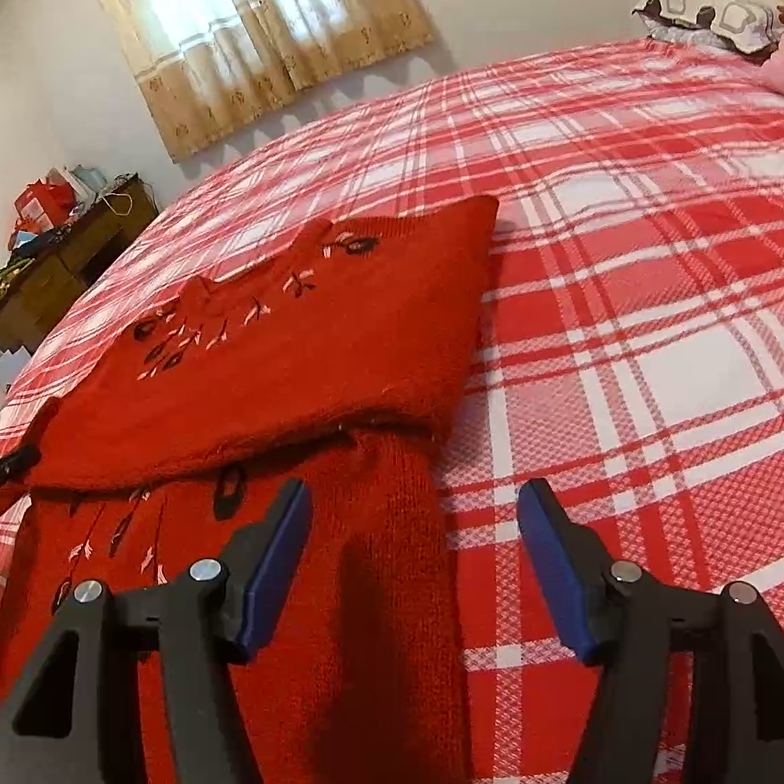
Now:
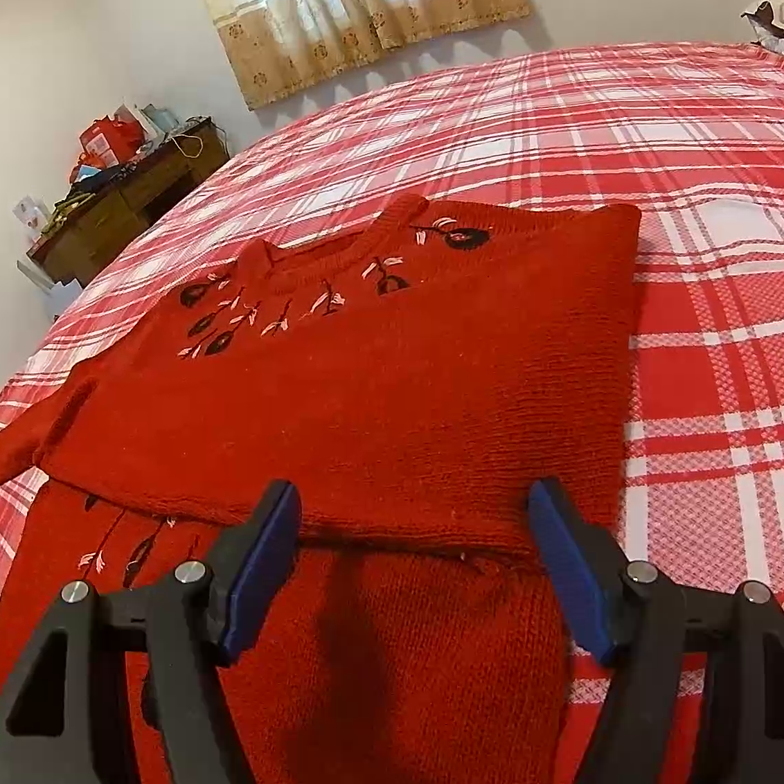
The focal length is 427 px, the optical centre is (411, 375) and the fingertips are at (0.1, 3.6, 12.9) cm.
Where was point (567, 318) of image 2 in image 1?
[434, 288]
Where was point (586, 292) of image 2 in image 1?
[449, 268]
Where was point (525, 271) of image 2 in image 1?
[405, 261]
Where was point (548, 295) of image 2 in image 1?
[422, 275]
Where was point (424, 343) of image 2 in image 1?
[327, 321]
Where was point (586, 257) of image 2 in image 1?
[451, 243]
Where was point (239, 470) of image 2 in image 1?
[197, 438]
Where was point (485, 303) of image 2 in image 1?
[375, 289]
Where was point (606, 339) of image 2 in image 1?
[464, 298]
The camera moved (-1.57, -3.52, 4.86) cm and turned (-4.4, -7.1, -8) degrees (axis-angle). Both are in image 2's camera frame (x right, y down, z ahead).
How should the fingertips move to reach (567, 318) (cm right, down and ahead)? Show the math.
Match in image 1: (434, 288)
Lens distortion: too large to triangulate
Depth by eye ≈ 14.5 cm
Right of the camera ≈ 5.6 cm
Down from the camera ≈ -2.1 cm
From the fingertips = (right, down, depth) - fingertips = (5.6, -2.1, 14.5) - (0.1, 3.6, 12.9) = (5.5, -5.7, 1.6) cm
Would the fingertips close on that exact spot? no
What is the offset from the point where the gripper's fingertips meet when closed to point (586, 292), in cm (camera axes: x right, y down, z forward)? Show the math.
Match in image 1: (449, 268)
Lens distortion: too large to triangulate
Depth by eye ≈ 15.1 cm
Right of the camera ≈ 6.7 cm
Down from the camera ≈ -3.2 cm
From the fingertips = (right, down, depth) - fingertips = (6.7, -3.2, 15.1) - (0.1, 3.6, 12.9) = (6.6, -6.8, 2.2) cm
Would the fingertips close on that exact spot? no
